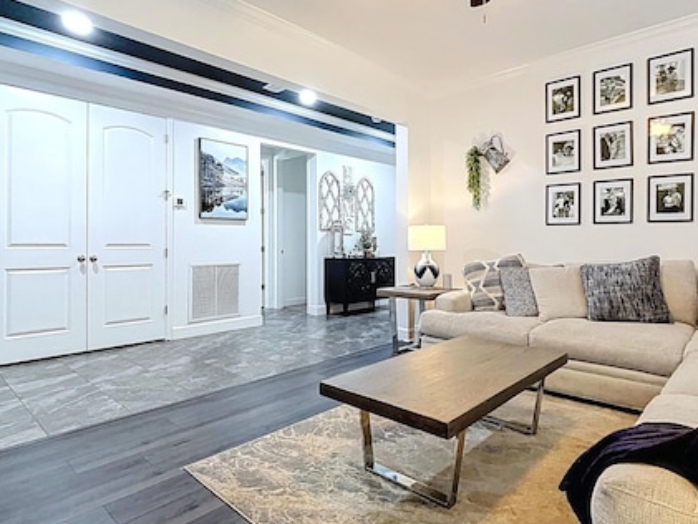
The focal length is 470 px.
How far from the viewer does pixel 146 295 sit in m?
4.86

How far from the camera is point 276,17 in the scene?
3329 millimetres

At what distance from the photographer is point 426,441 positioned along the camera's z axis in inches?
94.3

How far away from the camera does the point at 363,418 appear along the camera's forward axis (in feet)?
6.96

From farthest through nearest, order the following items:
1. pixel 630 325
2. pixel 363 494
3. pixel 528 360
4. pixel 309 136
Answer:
1. pixel 309 136
2. pixel 630 325
3. pixel 528 360
4. pixel 363 494

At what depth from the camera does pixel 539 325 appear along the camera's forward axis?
3194mm

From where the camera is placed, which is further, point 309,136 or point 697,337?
point 309,136

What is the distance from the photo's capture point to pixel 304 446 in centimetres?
241

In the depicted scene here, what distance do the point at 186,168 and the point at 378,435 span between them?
12.4ft

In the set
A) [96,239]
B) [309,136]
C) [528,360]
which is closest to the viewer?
[528,360]

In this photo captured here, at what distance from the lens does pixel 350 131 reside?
21.8 feet

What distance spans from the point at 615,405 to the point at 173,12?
3622mm

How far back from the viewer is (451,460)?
2.22 m

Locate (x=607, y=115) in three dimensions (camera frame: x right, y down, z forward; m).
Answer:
(2.17, -1.24, 3.76)

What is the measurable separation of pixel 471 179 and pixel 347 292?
2604mm

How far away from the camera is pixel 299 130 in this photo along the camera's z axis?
245 inches

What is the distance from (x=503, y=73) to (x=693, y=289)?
99.9 inches

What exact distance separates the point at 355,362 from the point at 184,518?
225 cm

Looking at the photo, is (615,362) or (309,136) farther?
(309,136)

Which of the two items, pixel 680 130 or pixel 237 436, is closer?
pixel 237 436

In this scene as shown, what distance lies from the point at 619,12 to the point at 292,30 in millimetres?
2399

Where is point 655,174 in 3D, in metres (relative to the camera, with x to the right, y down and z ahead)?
(2.44, -0.70, 3.57)

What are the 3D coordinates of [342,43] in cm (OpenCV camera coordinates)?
(-5, -183, 381)
